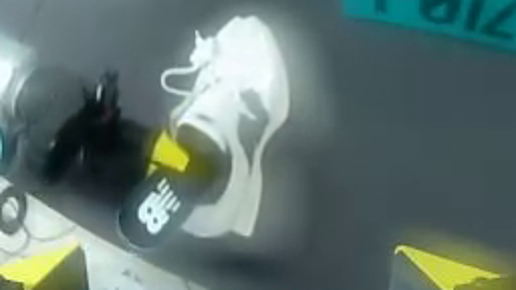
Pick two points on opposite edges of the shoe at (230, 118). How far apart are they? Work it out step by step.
Actual span ≈ 24.9 cm
Edge pixels: (217, 34), (248, 233)
Apparent span = sqrt((248 - 217)^2 + (233 - 34)^2) = 201 px
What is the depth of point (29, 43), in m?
0.744
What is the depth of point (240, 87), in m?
0.493
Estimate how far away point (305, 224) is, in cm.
48.4
